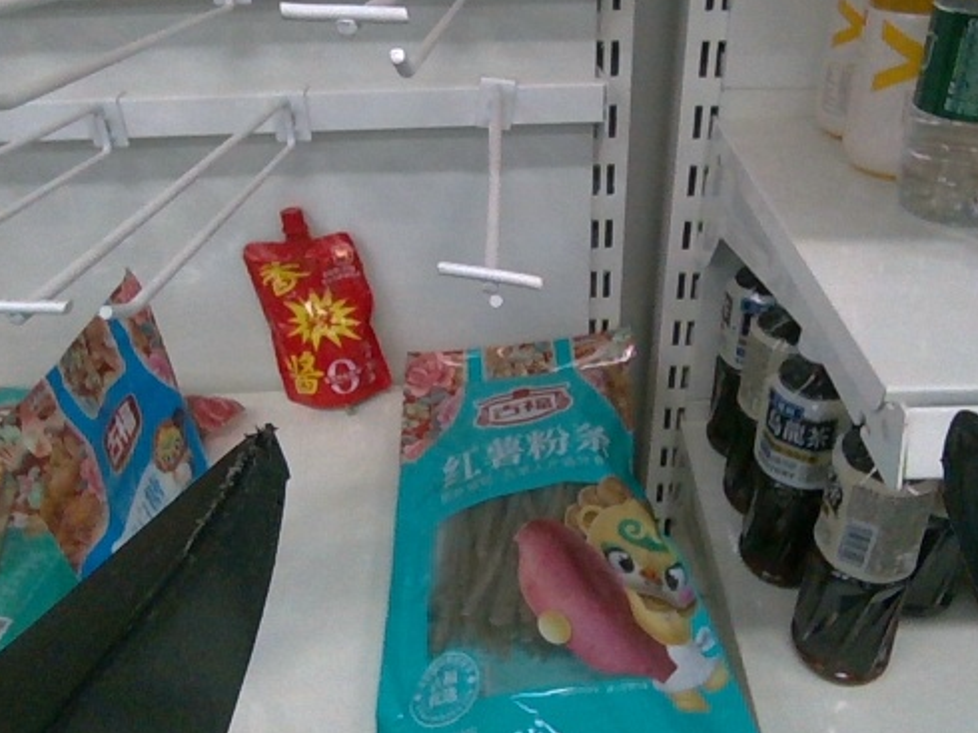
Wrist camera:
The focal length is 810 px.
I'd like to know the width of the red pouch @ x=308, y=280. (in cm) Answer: Close to 8.9 cm.
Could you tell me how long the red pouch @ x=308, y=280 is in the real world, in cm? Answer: Somewhere around 17.6 cm.
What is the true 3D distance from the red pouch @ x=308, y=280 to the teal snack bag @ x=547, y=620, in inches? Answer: 13.3 in or so.
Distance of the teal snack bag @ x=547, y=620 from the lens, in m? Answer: 0.452 m.
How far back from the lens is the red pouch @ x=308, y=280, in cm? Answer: Maybe 65.2 cm.
